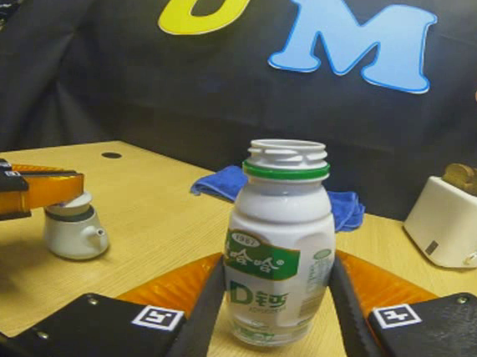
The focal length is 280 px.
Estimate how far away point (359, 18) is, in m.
0.51
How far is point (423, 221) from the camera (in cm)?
43.5
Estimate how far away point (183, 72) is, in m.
0.69
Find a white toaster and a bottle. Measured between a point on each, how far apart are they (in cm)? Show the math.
White toaster: at (458, 224), depth ≈ 32.4 cm
Bottle: at (279, 234), depth ≈ 11.4 cm
Gap across the image ≈ 27.6 cm
Depth gap = 32.4 - 11.4 = 21.0 cm
Total distance = √(gap across the image² + depth gap²) = √(27.6² + 21.0²) = 34.7 cm
